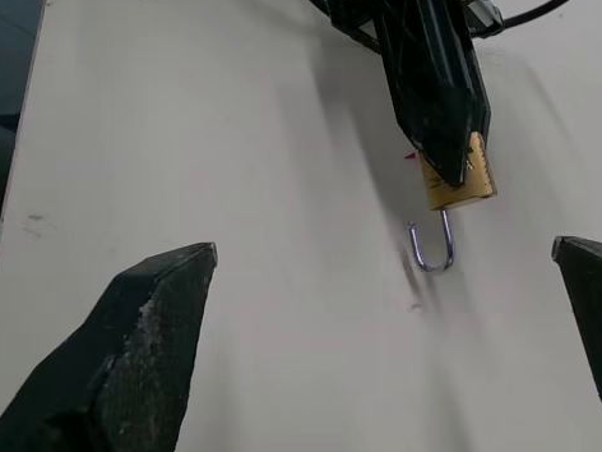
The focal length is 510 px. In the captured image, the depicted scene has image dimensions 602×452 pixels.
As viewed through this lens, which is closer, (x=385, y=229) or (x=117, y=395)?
(x=117, y=395)

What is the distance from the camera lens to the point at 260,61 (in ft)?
0.79

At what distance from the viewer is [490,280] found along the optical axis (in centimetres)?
21.0

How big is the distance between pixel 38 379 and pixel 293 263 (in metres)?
0.14

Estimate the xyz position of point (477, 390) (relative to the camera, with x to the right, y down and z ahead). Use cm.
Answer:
(6.7, 6.3, 18.9)

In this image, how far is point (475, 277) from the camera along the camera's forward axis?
20.9 centimetres

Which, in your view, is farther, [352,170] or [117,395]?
[352,170]

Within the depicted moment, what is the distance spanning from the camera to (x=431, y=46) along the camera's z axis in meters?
0.18

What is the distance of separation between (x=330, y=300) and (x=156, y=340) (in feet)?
0.41

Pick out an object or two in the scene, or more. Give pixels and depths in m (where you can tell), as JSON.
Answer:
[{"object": "brass padlock", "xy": [477, 180], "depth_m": 0.176}, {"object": "silvery shackle", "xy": [433, 247]}]

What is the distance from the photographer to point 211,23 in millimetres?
247

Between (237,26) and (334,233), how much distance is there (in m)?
0.12

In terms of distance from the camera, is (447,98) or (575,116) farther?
(575,116)

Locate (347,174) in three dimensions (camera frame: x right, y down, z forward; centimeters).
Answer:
(2.1, -2.3, 22.1)

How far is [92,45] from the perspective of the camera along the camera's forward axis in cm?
23.1

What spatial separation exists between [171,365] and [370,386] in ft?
0.38

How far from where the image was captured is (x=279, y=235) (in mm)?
203

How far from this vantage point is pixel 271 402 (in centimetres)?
17.3
